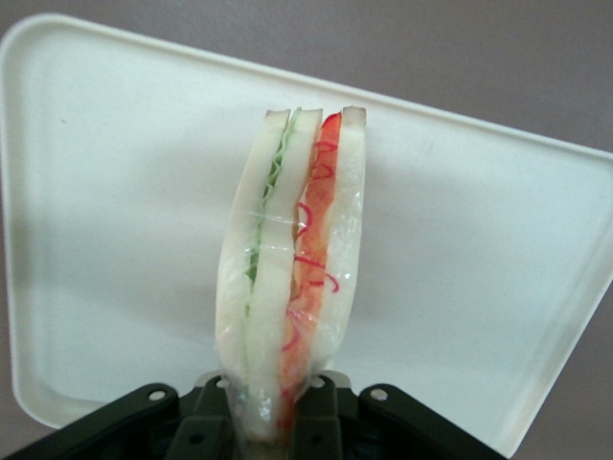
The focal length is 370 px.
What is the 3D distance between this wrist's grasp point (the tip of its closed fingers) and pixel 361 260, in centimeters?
9.7

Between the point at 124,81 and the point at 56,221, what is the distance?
0.311 ft

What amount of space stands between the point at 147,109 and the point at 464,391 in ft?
0.96

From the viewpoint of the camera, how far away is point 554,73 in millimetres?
208

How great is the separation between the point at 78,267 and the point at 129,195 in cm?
6.1

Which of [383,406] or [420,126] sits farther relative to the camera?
[420,126]

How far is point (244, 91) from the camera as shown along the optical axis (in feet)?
0.66

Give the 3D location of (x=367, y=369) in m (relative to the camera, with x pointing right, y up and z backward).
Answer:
(0.043, -0.099, -0.273)

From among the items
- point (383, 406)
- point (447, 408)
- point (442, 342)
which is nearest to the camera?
point (383, 406)

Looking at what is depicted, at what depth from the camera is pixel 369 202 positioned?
0.23m

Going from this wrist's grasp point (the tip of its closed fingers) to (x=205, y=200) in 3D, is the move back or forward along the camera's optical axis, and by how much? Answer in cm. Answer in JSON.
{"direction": "forward", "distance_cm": 5.9}

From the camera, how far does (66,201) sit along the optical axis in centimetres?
21.8

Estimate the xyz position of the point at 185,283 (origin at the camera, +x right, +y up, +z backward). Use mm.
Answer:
(-80, -31, -241)

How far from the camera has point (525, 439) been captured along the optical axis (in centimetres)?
30.8

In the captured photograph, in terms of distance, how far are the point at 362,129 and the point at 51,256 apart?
206 millimetres

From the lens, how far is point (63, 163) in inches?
8.27

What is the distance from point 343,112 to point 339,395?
0.11 m

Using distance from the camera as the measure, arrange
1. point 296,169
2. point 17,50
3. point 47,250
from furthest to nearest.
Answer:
point 47,250, point 17,50, point 296,169

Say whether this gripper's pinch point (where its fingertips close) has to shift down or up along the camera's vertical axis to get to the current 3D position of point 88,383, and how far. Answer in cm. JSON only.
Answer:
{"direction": "down", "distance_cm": 5.4}

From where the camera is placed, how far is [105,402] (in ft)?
0.89

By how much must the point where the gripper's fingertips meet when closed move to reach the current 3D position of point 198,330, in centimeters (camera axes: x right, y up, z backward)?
(-6.3, -1.3, -9.0)

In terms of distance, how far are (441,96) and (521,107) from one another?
49 mm

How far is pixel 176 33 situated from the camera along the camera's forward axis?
7.54 inches

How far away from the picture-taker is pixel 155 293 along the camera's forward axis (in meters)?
0.24

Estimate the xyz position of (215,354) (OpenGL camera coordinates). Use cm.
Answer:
(-6.6, -8.4, -26.1)

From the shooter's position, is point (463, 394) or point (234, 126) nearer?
point (234, 126)

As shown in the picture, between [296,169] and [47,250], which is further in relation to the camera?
[47,250]
